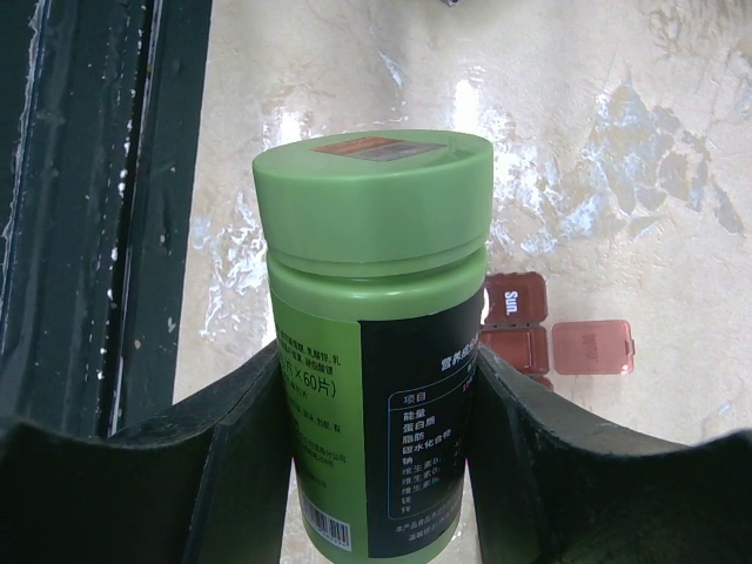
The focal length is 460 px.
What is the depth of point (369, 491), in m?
0.107
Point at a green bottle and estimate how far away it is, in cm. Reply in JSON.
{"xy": [377, 217], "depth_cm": 7.6}
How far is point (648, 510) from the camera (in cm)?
5.0
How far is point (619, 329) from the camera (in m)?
0.236
